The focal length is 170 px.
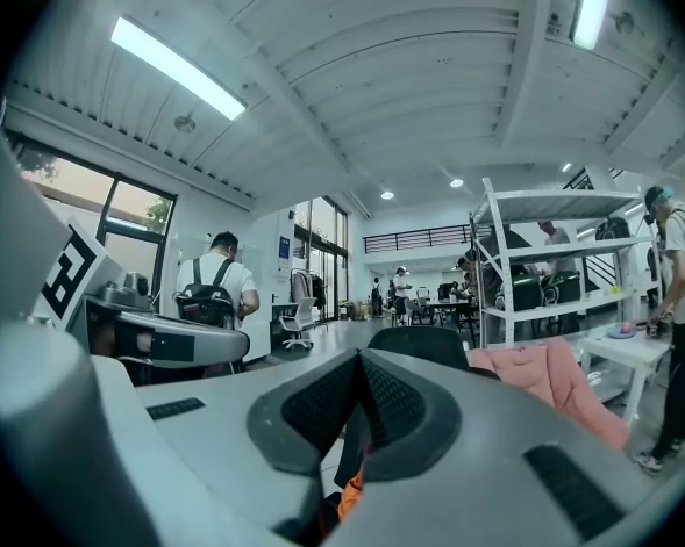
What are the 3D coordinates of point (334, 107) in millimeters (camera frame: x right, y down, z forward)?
(-103, -1443, 1165)

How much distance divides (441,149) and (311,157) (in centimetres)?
148.2

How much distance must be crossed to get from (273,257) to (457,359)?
3295 millimetres

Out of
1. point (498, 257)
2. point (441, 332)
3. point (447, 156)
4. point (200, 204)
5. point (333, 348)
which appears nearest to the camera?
point (441, 332)

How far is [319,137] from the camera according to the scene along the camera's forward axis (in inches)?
53.92

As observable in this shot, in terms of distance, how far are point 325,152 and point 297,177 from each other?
2.522 feet

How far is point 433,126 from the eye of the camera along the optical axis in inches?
48.58

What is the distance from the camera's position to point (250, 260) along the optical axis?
262.5cm

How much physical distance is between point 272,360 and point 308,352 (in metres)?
0.574

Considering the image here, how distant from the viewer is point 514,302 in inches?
33.69

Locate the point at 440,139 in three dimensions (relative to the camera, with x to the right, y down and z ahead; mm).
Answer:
(1009, -1414, 1387)

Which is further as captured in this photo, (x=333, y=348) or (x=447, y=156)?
(x=333, y=348)

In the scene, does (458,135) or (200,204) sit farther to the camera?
(200,204)

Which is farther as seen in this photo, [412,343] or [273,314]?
[273,314]

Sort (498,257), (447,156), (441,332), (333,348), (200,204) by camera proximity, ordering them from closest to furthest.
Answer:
(441,332) < (498,257) < (447,156) < (200,204) < (333,348)

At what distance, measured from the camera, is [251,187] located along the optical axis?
2356mm

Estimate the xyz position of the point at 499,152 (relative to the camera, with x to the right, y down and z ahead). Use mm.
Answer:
(1655, -1288, 1191)

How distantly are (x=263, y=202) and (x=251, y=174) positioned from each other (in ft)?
1.979

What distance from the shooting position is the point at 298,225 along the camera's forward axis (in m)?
4.155

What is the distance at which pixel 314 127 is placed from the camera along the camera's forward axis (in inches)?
50.45

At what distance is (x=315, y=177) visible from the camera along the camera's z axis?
2.159 m

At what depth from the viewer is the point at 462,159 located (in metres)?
1.391

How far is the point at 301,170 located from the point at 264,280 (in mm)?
1909
